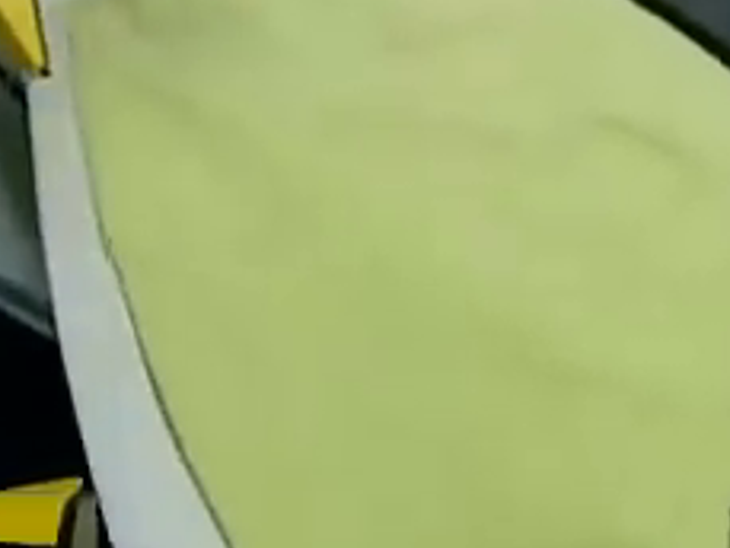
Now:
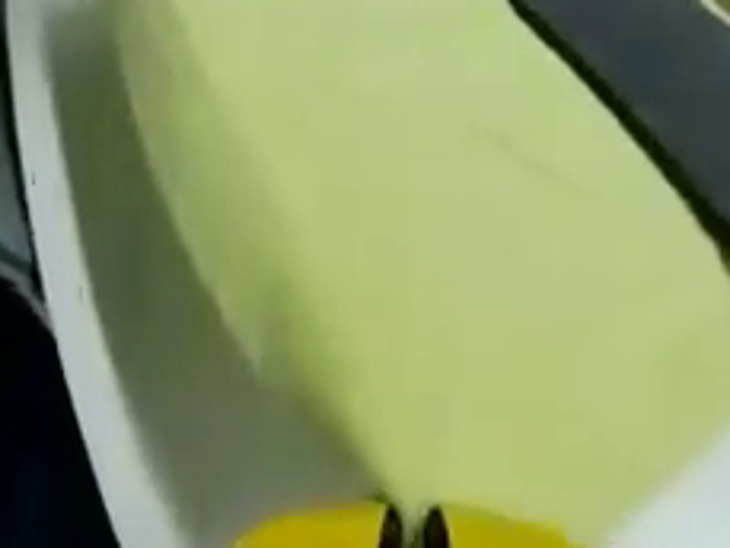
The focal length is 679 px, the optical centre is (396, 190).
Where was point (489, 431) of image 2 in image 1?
[649, 455]
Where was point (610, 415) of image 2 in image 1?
out of view
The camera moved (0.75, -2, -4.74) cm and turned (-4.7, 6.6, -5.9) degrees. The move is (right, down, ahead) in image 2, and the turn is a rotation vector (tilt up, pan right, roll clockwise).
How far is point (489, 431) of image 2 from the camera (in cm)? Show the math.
Same point in image 1: (649, 455)
Lens distortion: too large to triangulate
Estimated depth ≈ 20.3 cm
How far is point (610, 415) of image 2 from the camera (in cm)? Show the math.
Same point in image 1: out of view, so can't triangulate
Estimated depth ≈ 20.9 cm
